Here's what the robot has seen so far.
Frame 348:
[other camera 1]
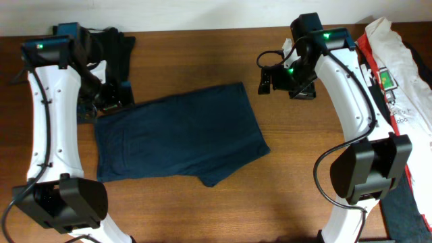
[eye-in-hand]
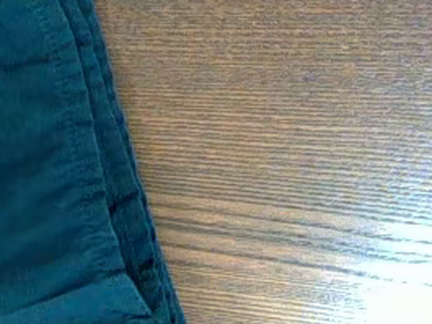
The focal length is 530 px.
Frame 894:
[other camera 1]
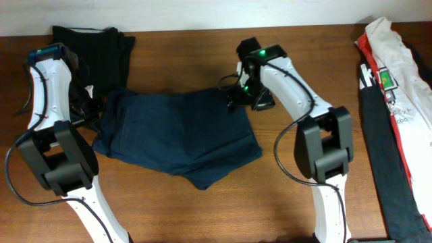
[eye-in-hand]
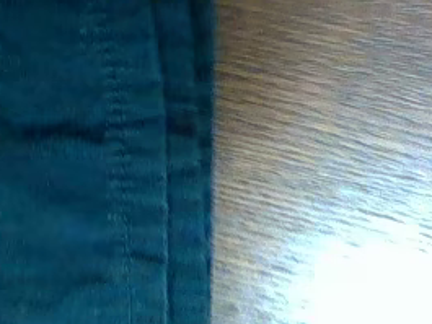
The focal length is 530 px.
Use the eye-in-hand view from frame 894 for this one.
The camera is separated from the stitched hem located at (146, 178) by 5 in.
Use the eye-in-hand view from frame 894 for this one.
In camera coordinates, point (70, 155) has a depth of 5 in.
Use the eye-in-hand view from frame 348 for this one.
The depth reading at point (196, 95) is 10 in.
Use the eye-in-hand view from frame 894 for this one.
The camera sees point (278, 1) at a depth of 5 in.
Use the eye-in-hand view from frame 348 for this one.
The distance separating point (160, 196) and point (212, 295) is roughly 2 in.
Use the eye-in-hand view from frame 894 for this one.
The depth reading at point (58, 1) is 4 in.
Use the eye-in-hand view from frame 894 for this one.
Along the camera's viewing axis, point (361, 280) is 6 in out.
